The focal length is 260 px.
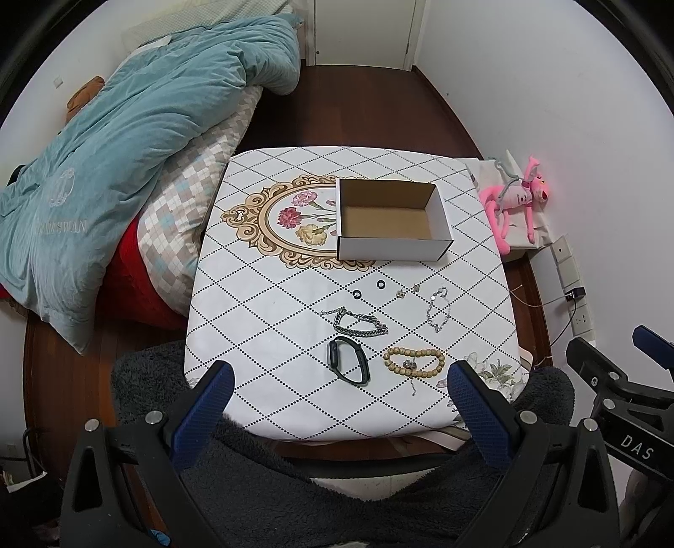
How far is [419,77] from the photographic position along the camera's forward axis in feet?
5.207

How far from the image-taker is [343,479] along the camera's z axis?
0.313 meters

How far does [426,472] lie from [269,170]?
25.26 inches

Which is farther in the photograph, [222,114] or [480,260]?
[222,114]

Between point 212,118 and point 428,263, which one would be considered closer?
point 428,263

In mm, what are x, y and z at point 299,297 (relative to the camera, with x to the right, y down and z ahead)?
(-61, 17, 396)

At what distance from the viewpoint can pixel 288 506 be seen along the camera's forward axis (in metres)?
0.214

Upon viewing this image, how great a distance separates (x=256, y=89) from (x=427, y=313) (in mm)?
941

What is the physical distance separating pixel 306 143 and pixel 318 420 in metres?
1.247

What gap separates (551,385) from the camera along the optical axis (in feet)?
0.992

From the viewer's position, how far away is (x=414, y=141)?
48.05 inches

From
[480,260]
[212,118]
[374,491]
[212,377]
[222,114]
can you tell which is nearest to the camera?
[212,377]

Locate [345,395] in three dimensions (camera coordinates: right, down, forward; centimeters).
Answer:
(0.9, 15.5, 34.5)

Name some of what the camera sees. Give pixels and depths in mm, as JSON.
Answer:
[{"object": "table", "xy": [261, 337], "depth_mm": 371}]

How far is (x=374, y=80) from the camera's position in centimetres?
152.0

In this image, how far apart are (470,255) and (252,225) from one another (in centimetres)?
40.6

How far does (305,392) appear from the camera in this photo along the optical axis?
13.55 inches

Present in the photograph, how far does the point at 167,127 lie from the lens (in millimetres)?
367
